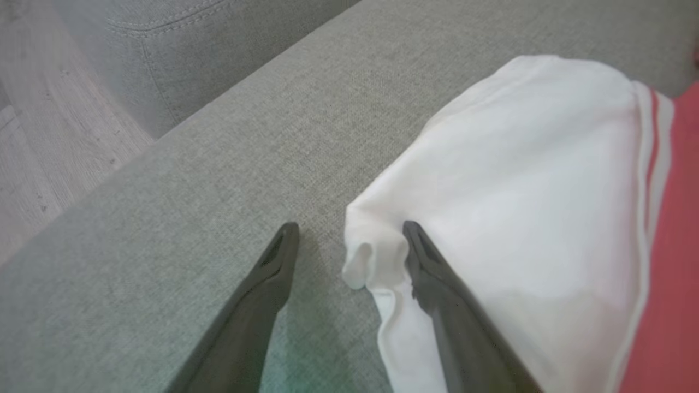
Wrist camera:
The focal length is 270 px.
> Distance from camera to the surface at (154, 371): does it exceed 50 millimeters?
Yes
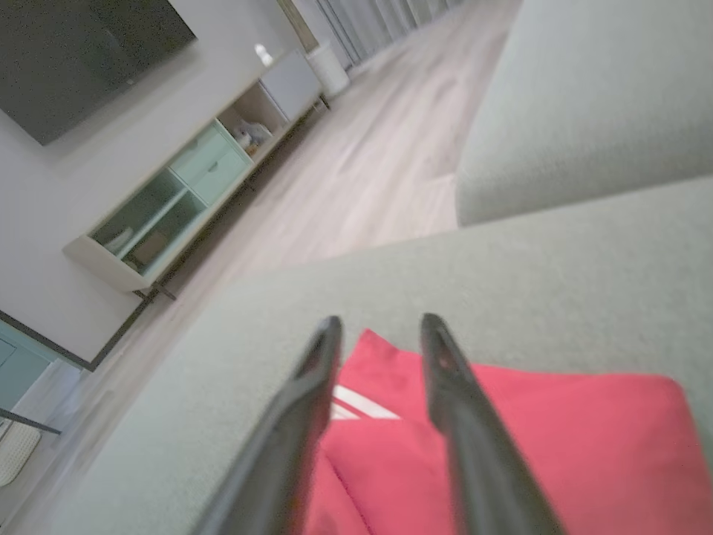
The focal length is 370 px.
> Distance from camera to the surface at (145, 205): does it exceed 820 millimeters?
Yes
